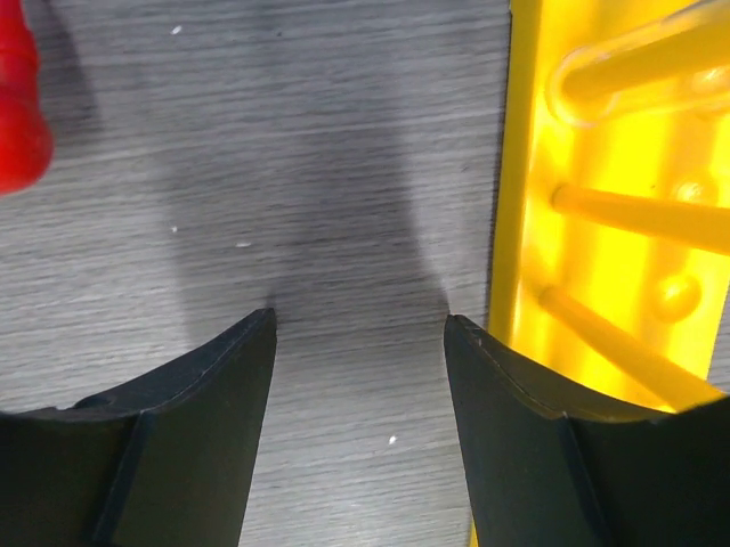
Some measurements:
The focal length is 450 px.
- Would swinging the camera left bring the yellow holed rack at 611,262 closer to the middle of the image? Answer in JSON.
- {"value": "no"}
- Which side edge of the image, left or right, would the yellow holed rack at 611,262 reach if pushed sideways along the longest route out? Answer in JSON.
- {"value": "left"}
